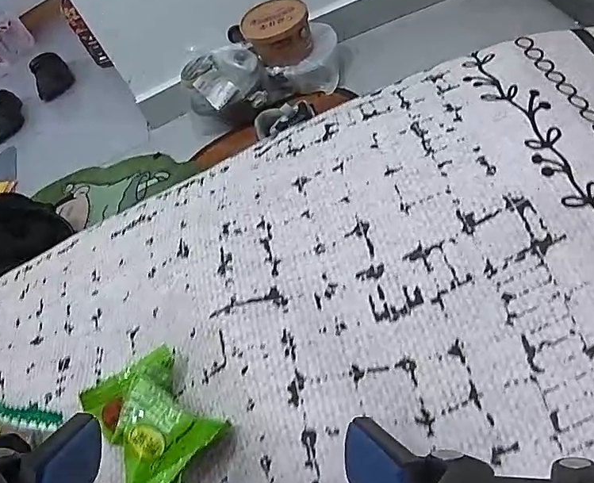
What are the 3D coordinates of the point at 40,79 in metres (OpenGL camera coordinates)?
(-0.753, 0.499, -1.615)

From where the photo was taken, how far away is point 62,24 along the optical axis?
2.042 m

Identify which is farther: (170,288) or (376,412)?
(170,288)

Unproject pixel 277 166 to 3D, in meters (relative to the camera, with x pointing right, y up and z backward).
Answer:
(-0.009, 0.037, -0.293)

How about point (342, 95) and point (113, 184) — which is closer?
point (342, 95)

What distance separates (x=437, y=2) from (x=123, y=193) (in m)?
0.808

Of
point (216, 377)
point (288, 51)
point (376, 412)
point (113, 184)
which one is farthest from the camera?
point (113, 184)

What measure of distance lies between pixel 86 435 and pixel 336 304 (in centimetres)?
12.7

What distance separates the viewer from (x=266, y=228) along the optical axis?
26.7cm

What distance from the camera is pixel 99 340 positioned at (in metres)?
0.276

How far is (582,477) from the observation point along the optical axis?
0.272ft

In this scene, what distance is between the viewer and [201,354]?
0.235 metres

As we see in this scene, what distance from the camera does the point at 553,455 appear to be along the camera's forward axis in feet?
0.538

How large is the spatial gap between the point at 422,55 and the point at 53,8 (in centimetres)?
168.1

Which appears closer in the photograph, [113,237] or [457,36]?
[113,237]

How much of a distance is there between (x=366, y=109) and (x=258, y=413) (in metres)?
0.165

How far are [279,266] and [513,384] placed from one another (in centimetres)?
11.0

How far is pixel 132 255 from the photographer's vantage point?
0.965 ft

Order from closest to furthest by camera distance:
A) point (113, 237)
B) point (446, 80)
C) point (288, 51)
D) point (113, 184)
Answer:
1. point (446, 80)
2. point (113, 237)
3. point (288, 51)
4. point (113, 184)

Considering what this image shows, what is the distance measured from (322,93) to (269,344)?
0.956 meters

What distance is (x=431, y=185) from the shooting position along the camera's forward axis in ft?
0.802

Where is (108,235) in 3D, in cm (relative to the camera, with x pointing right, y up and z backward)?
(-10.4, 0.4, -31.6)

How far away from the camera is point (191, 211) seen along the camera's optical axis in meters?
0.292
